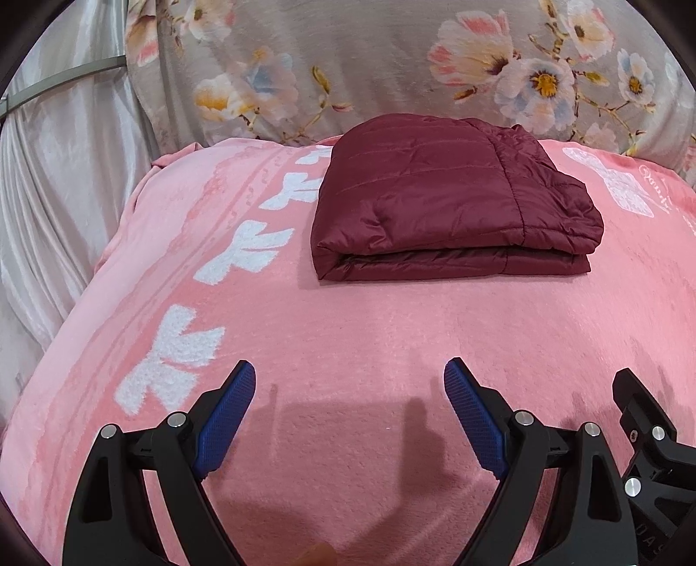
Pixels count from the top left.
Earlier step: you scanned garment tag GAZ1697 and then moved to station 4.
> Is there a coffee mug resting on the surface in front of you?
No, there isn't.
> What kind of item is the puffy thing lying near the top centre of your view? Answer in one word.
Jacket
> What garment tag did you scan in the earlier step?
GAZ1697
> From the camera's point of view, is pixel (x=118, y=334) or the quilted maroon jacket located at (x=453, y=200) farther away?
Pixel (x=118, y=334).
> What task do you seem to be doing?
I seem to be folding or handling a quilted garment on a bed-like surface.
